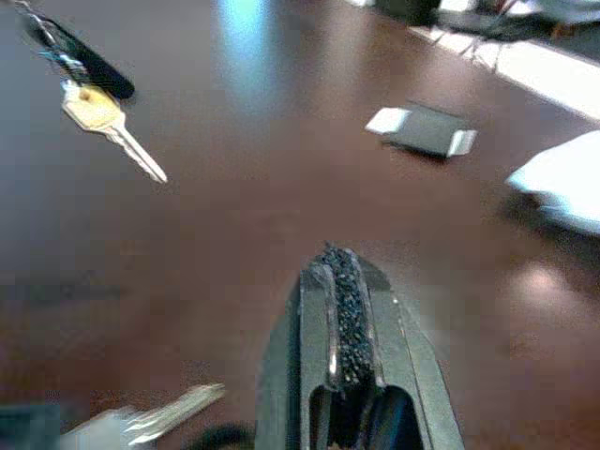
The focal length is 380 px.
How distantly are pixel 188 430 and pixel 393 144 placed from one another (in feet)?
1.01

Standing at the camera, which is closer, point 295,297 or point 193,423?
point 295,297

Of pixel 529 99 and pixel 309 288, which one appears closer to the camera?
pixel 309 288

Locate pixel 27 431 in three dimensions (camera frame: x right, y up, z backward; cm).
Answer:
(-11.3, -8.9, -15.8)

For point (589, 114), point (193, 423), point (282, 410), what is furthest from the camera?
point (589, 114)

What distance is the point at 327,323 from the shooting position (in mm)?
77

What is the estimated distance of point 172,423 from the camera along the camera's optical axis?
0.17 meters

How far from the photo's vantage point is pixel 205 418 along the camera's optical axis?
0.17 metres

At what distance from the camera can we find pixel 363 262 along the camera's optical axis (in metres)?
0.10

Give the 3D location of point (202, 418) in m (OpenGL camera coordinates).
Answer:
(-0.044, -0.093, -0.175)

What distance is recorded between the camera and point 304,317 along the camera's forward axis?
0.08 metres

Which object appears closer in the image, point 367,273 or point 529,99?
point 367,273

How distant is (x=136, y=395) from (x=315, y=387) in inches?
5.82

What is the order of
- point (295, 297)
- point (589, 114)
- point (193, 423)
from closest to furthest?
point (295, 297), point (193, 423), point (589, 114)

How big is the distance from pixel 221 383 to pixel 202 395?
1.1cm

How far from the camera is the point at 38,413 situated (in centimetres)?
16.4

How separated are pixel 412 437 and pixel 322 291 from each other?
0.110 ft

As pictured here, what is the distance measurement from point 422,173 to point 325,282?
292mm

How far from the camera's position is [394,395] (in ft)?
0.22

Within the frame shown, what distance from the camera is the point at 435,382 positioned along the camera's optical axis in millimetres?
70

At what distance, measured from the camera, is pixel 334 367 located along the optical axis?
0.07m

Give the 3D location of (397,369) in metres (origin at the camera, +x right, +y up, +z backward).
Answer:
(0.018, -0.028, -0.070)
